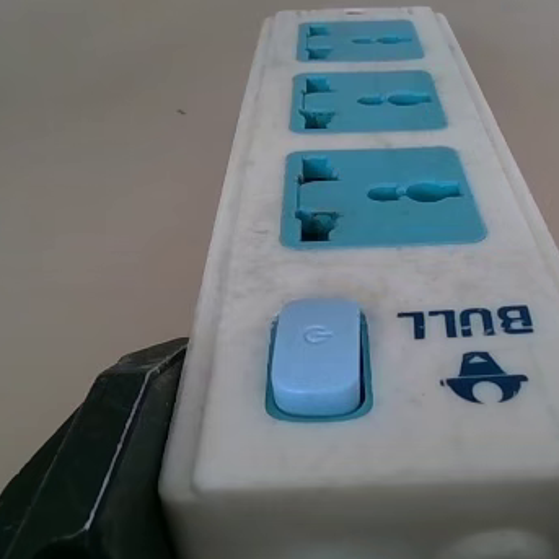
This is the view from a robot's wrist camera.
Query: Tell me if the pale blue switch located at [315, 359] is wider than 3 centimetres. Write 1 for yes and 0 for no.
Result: 0
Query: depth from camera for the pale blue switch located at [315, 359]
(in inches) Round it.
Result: About 3 inches
